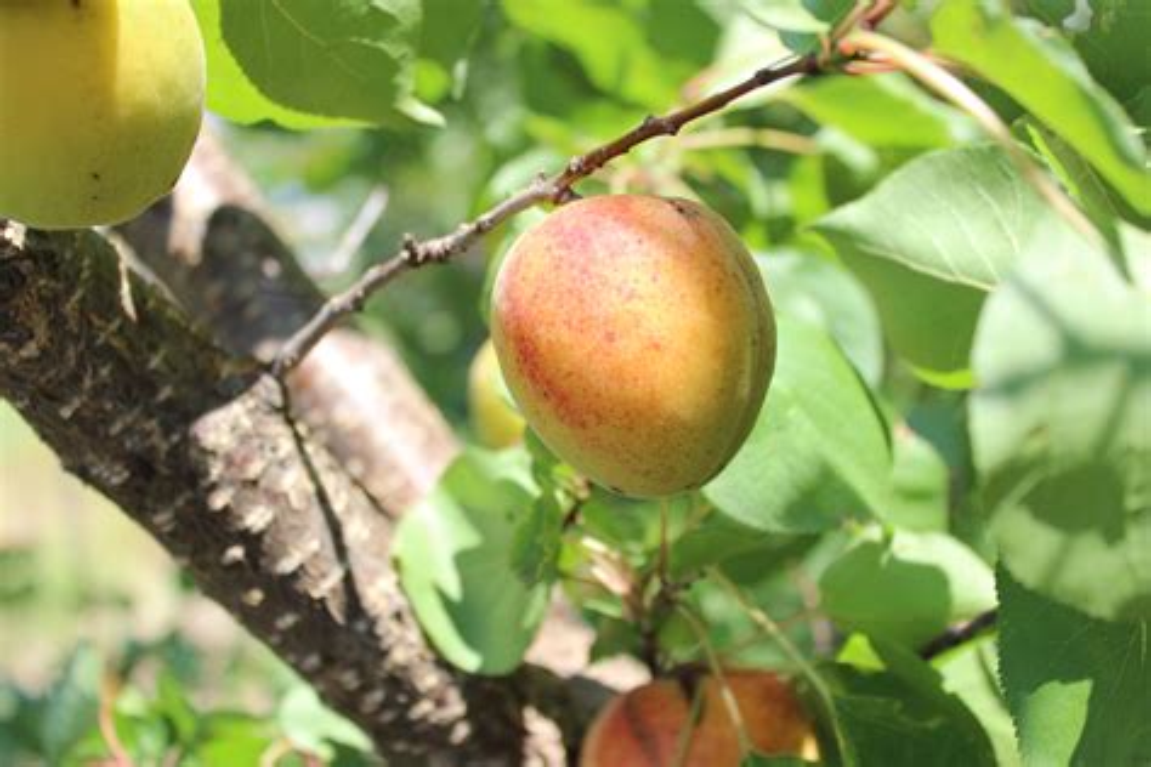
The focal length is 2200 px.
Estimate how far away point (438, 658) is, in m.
0.442
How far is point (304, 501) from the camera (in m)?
0.420
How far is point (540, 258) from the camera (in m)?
0.343
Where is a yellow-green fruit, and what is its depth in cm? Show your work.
Pixel: (634, 341)
Endpoints: (576, 202), (698, 486)
Apparent size = sqrt((698 - 576)^2 + (486 - 202)^2) = 309 px
Physical size: about 4.8 cm
Depth = focal length * physical size / apparent size = 2200 * 4.8 / 309 = 34.2 cm
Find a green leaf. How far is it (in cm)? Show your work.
Pixel: (943, 248)
Endpoints: (882, 319), (1011, 163)
Apparent size = sqrt((1011 - 882)^2 + (319 - 163)^2) = 202 px
Physical size: about 3.5 cm
Depth = focal length * physical size / apparent size = 2200 * 3.5 / 202 = 38.1 cm
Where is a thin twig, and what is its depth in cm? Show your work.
Pixel: (516, 207)
Endpoints: (273, 362), (817, 57)
Apparent size = sqrt((817 - 273)^2 + (362 - 57)^2) = 624 px
Physical size: about 10.7 cm
Depth = focal length * physical size / apparent size = 2200 * 10.7 / 624 = 37.7 cm
